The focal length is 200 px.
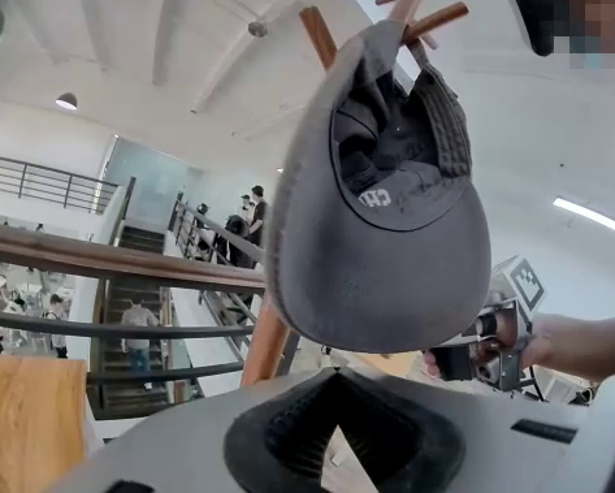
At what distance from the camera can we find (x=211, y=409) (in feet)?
0.198

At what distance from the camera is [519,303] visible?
127 mm

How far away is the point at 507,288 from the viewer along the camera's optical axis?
0.465ft

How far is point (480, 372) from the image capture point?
0.145 meters

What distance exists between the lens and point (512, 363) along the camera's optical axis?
0.122 metres

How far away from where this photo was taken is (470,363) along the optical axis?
0.157 meters

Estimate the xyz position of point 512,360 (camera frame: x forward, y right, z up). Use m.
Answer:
(0.123, 0.227, -0.124)

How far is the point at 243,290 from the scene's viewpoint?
0.645m

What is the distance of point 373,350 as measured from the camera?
0.091m

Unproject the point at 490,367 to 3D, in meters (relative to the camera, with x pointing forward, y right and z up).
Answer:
(0.133, 0.200, -0.131)

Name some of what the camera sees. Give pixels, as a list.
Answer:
- wooden coat rack [315, 31]
